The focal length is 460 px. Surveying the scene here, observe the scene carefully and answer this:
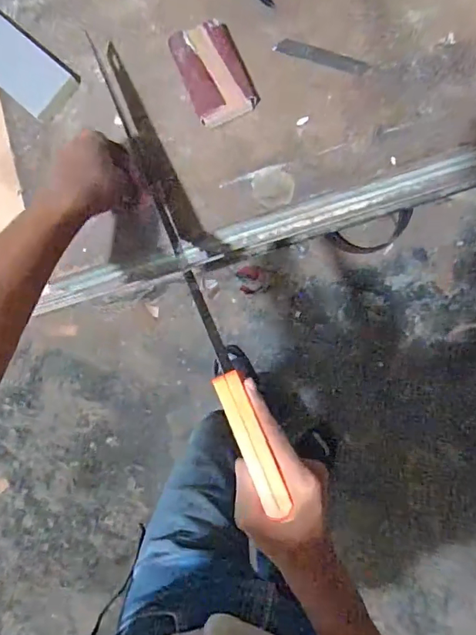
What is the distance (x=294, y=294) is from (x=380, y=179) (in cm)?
84.5

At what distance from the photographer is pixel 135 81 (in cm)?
52.6

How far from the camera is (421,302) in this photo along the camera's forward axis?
130.5 cm

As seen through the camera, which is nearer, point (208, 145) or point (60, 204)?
point (60, 204)

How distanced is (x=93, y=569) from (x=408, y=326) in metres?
1.176

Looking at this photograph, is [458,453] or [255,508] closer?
[255,508]

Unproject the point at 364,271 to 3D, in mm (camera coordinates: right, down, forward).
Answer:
(352, -127, 1281)

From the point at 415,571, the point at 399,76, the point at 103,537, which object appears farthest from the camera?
the point at 103,537

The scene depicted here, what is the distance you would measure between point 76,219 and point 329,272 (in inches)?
40.24

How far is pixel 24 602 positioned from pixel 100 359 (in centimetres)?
76.8

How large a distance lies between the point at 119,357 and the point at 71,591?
706 mm

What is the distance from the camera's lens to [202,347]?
1.338 metres

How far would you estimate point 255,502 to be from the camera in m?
0.363

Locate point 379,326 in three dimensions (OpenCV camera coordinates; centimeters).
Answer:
(40.4, 2.4, 131.1)

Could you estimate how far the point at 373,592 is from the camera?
1.237 m

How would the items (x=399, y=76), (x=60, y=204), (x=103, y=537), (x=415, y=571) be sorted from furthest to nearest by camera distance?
(x=103, y=537), (x=415, y=571), (x=399, y=76), (x=60, y=204)

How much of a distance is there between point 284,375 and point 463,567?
0.697 metres

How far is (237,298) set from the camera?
1352mm

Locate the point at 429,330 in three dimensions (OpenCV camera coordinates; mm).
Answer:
(541, 37, 1292)

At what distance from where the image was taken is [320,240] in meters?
1.287

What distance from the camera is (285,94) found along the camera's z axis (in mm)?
503

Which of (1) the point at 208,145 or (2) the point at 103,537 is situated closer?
(1) the point at 208,145

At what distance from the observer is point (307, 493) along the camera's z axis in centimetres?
36.3
